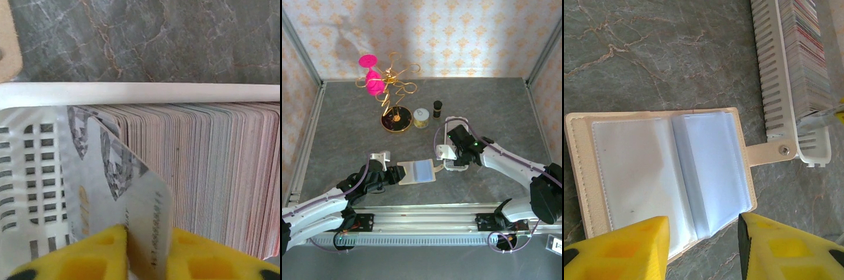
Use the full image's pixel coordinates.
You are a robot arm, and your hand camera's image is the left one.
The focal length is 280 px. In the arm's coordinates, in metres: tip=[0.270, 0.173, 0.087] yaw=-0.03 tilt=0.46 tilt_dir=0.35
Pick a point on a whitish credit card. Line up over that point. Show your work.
Whitish credit card: at (123, 187)
Where the gripper would land: (93, 164)
Gap right in the image ≈ -0.009 m (as if seen from straight overhead; perspective puts the point's pixel right of the landing spot)
Gap up in the image ≈ 0.022 m (as if seen from straight overhead; perspective puts the point's pixel below the landing spot)
Image right, in the arm's axes = (cos(yaw), sin(yaw)) = (cos(-0.03), sin(-0.03)) = (1.000, -0.030)
Image up, in the arm's axes = (-sin(yaw), cos(yaw)) = (0.030, 1.000)
Move = gap right * image right + gap up * image up = -0.009 * (1.000, -0.030) + 0.022 * (0.030, 1.000) = (-0.008, 0.022) m
Target = tip + move = (0.270, 0.173) + (-0.008, 0.022) = (0.262, 0.195) m
Distance to move = sqrt((-0.008)^2 + 0.022^2) = 0.023 m
Already lined up (within 0.02 m)? 0.023 >= 0.02, so no
